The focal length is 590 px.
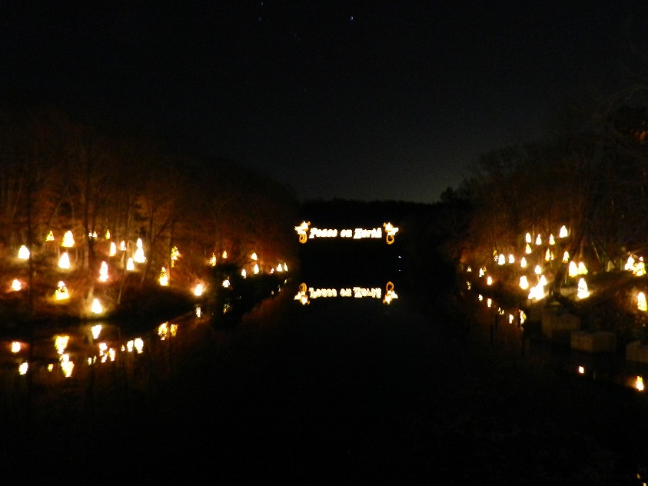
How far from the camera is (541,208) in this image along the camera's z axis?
28.2 m

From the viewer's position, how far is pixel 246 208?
37742 mm

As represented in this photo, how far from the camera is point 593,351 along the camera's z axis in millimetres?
16115

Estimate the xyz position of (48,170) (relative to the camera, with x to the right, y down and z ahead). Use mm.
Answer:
(-10114, -2674, 22050)

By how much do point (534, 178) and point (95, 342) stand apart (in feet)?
71.5

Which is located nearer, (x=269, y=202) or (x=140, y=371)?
(x=140, y=371)

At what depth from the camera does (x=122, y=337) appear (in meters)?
18.9

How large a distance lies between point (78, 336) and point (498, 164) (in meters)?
25.8

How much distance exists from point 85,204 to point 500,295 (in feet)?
77.3

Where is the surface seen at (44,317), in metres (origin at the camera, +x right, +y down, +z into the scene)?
(-9.55, 2.57, 20.57)

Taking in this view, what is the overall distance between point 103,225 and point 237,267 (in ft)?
30.1

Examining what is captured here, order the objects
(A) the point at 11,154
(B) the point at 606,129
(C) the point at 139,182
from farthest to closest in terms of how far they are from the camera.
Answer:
(C) the point at 139,182 > (A) the point at 11,154 > (B) the point at 606,129

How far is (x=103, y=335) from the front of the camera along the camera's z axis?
19027mm

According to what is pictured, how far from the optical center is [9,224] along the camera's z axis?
21510 mm

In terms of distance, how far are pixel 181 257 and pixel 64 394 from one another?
719 inches

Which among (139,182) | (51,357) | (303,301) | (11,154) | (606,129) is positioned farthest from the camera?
(303,301)

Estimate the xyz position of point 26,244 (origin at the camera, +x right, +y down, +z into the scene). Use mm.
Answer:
(-11854, 75, 23960)

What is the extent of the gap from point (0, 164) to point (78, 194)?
361 cm

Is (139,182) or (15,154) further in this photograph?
(139,182)

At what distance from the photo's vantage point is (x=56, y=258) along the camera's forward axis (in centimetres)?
2488

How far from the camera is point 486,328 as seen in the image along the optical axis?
71.6 ft

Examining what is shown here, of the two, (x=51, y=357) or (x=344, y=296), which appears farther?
(x=344, y=296)

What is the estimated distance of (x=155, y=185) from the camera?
25.8 meters
